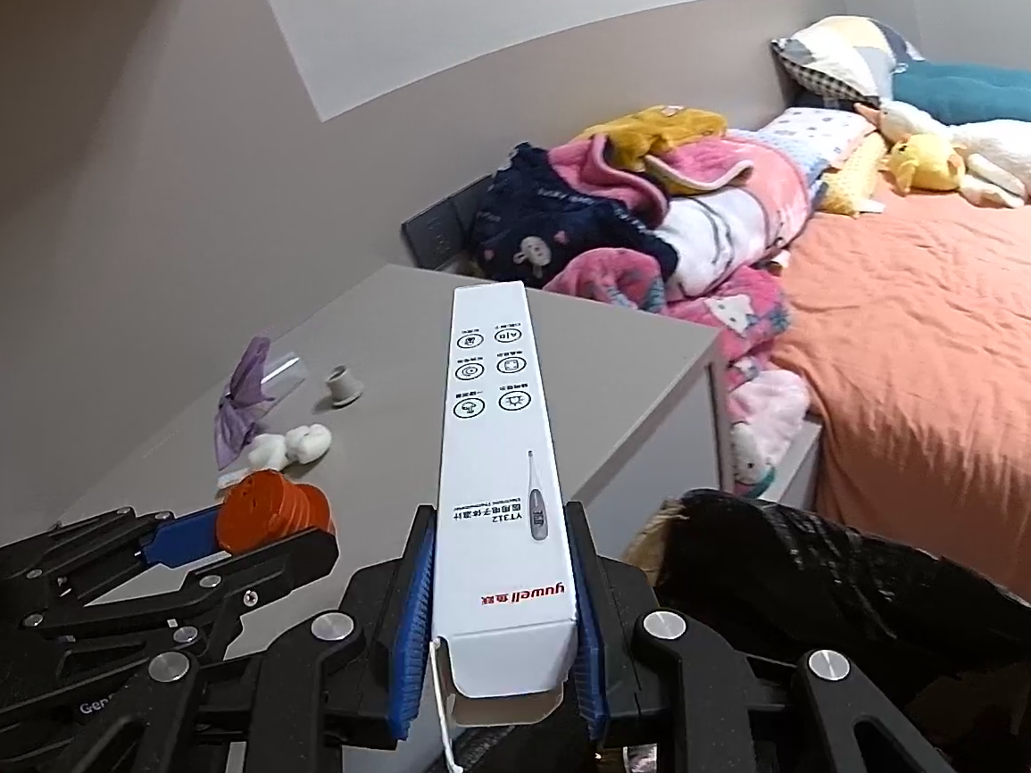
Looking at the white box at (501, 605) and the black trash bag at (784, 581), the camera sits closer to the white box.
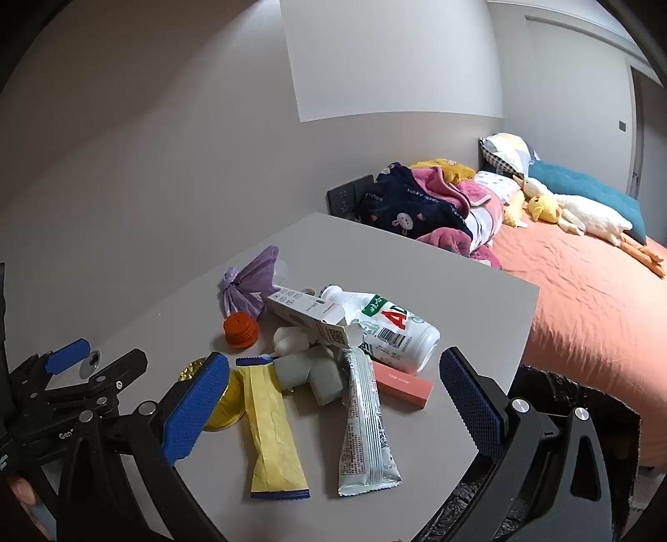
Looking at the yellow packet at (279, 478) and the white plastic bottle at (399, 339), the camera sits closer to the yellow packet.
